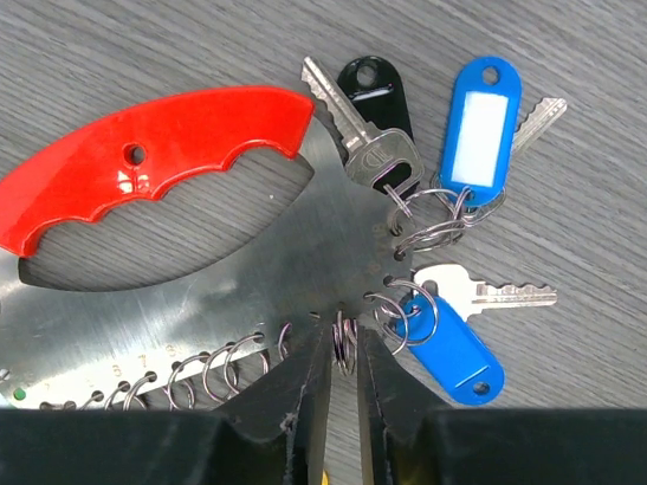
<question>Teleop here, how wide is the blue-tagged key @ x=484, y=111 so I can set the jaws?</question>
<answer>0.022 m</answer>
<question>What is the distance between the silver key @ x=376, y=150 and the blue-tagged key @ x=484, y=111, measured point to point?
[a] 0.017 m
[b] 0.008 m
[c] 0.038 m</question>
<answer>c</answer>
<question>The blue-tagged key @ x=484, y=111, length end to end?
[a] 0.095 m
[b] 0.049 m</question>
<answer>b</answer>
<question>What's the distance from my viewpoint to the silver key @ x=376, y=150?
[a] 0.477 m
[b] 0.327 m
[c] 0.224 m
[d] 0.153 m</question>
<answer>d</answer>
